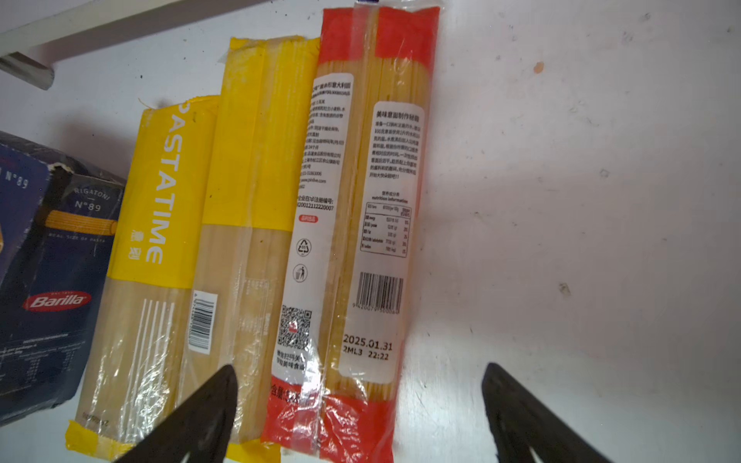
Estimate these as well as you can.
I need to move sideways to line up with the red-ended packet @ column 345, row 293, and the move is 4 millimeters to the left.
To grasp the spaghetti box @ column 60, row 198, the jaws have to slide left.
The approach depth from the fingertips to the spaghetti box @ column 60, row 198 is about 118 millimeters.
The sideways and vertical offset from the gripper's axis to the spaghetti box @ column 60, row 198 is 211 millimeters to the left and 23 millimeters up.
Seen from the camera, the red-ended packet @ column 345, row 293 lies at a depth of 158 millimeters.
